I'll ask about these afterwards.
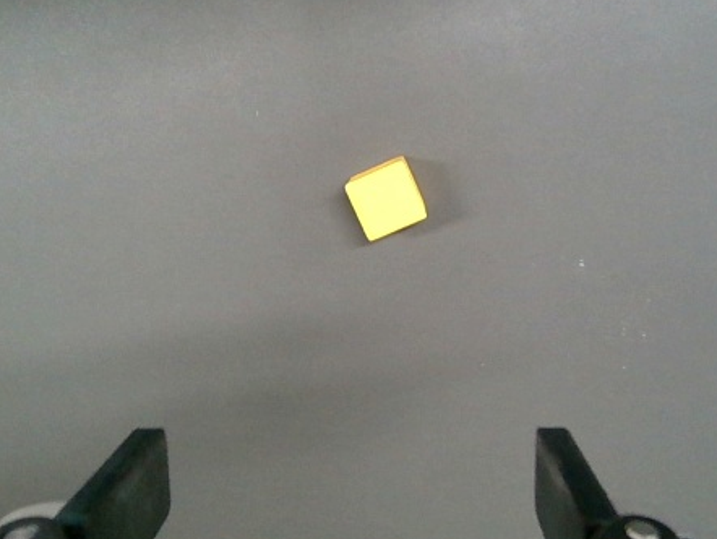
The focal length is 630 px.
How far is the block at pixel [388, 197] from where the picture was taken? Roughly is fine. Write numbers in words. Forty-nine centimetres.
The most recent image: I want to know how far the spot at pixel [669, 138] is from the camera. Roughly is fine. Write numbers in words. Fifty-one centimetres.
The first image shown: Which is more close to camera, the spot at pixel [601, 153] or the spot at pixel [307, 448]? The spot at pixel [601, 153].
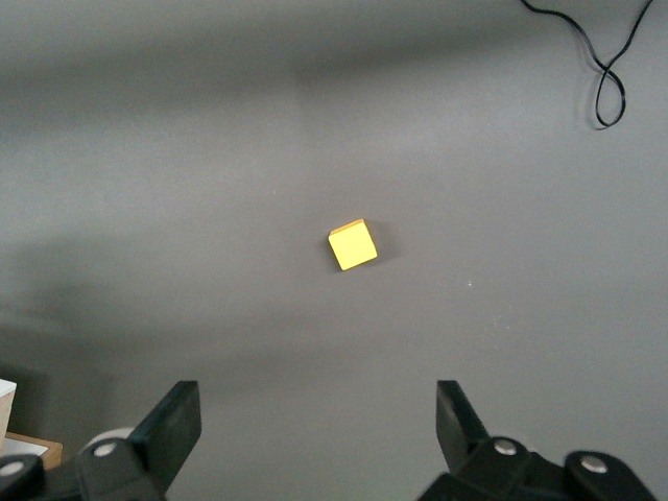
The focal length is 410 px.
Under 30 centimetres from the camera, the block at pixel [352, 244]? No.
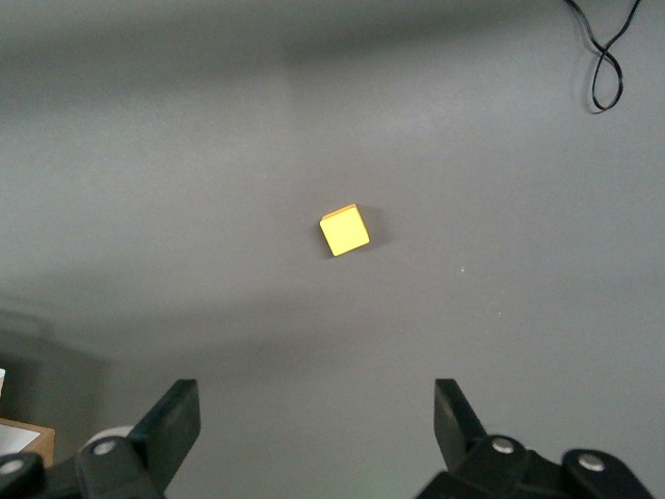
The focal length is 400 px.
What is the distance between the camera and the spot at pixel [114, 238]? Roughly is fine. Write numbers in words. Fifty-nine centimetres.
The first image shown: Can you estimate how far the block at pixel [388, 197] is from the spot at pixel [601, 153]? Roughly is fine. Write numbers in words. Nineteen centimetres.
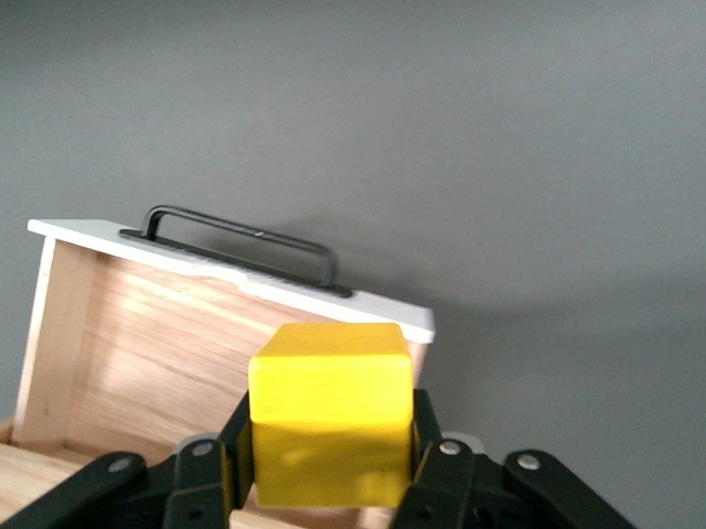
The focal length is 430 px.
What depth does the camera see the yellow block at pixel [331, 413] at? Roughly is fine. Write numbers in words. Thirteen centimetres.
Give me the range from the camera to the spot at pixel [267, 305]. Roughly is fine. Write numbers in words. Thirty-eight centimetres.
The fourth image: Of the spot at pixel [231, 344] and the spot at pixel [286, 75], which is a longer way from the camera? The spot at pixel [286, 75].
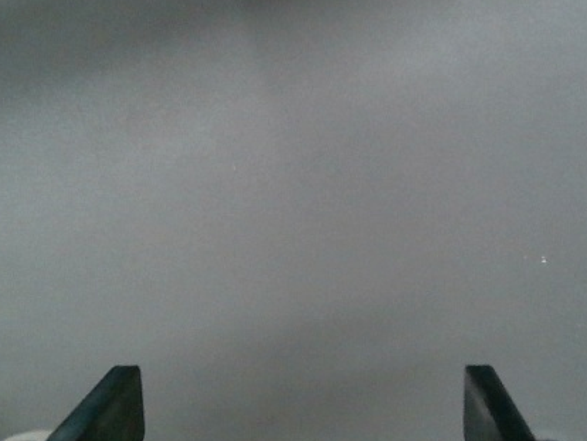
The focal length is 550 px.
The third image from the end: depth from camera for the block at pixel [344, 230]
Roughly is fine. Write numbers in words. Fifty-two centimetres.
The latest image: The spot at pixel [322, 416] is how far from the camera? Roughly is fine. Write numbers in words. Fifty-seven centimetres.
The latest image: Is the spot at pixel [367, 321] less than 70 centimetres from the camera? Yes.
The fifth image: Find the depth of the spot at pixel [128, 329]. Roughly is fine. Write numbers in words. Fifty-nine centimetres.
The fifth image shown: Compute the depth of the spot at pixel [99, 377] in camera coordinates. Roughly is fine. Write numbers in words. Sixty centimetres.
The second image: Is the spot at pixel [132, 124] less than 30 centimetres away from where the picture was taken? No.
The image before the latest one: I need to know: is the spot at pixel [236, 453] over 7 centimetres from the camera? Yes.
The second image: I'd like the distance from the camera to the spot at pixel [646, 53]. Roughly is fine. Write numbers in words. Fifty-two centimetres.
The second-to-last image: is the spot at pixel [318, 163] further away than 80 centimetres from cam No.
